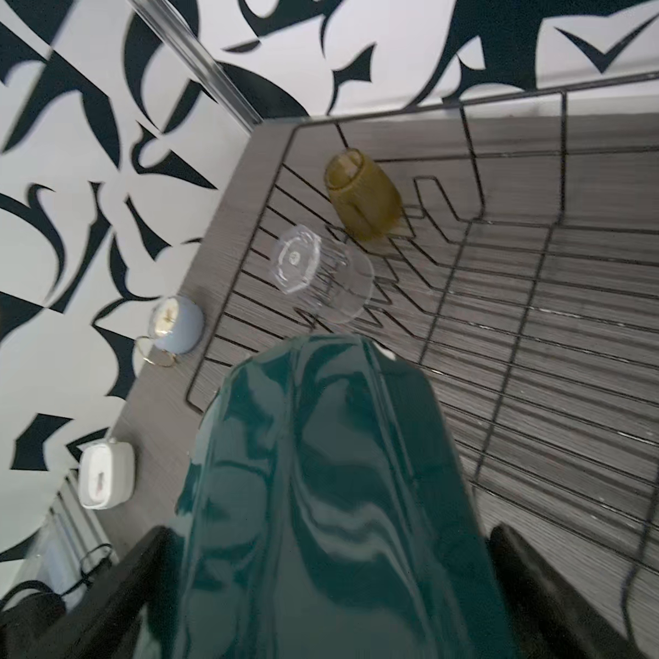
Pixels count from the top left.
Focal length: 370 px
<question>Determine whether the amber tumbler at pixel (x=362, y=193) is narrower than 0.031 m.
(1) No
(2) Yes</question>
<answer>(1) No</answer>
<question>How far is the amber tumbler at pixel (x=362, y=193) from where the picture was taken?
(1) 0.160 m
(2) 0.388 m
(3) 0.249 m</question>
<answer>(2) 0.388 m</answer>
